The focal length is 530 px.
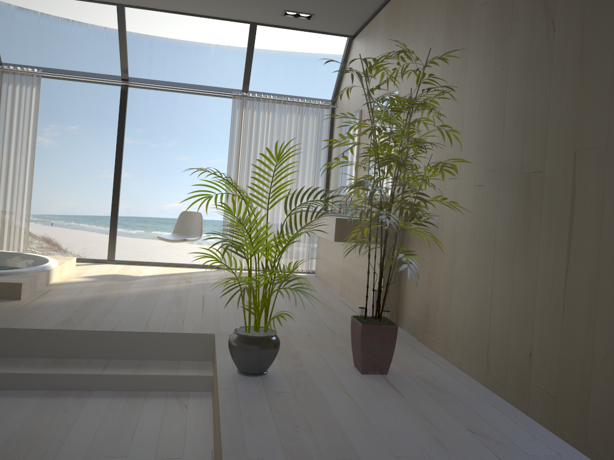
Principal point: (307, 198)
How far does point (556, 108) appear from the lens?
232cm

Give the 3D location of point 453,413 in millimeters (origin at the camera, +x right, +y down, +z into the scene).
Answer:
(636, 940, 2313)

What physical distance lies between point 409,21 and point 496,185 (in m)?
1.97

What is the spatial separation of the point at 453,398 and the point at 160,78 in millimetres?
15172

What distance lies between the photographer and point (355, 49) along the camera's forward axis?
5776 mm

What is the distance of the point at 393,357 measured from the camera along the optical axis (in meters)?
3.12

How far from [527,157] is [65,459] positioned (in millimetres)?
2422

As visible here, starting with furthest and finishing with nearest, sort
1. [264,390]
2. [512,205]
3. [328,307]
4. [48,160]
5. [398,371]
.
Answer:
[48,160]
[328,307]
[398,371]
[512,205]
[264,390]

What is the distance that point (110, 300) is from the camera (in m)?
4.10

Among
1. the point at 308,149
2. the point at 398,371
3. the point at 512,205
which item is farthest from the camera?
the point at 308,149

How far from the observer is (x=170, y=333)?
10.8ft

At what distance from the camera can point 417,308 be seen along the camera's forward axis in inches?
143

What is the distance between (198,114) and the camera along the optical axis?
53.5 feet

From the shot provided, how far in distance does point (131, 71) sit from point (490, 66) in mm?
14623

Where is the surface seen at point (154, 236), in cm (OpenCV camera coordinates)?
(-460, 117, 1606)

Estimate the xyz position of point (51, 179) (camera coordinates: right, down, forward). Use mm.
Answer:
(-7172, -511, 14885)

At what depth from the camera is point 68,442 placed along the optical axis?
2337 mm

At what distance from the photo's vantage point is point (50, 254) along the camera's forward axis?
14.9 metres

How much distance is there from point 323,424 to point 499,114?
5.83ft

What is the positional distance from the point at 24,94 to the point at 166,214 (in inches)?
414

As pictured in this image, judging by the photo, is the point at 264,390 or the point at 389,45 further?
the point at 389,45

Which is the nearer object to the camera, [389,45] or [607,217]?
[607,217]

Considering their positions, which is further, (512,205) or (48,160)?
(48,160)
